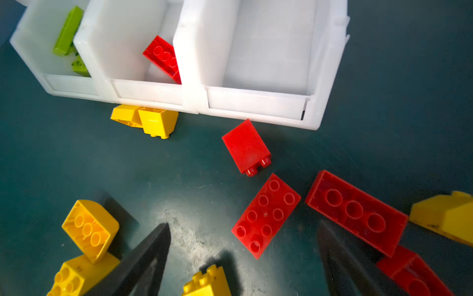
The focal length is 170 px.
Prompt: Up or down in my own frame, to aim at the yellow brick at 209,284?
Response: down

Prompt: Estimate the distance from the fingertips to the red lego at 271,207.
Response: around 7.0 cm

Prompt: How far to the left or right of where the gripper is pointing is the yellow sloped lego at 91,226?
Response: left 16.2 cm

Prompt: How far is it, along the gripper's heading, from the fingertips to the yellow brick at 209,284?
Response: around 1.0 cm

Prompt: Identify whether the yellow brick at 209,284 is left or right of the gripper in the image.
Response: left

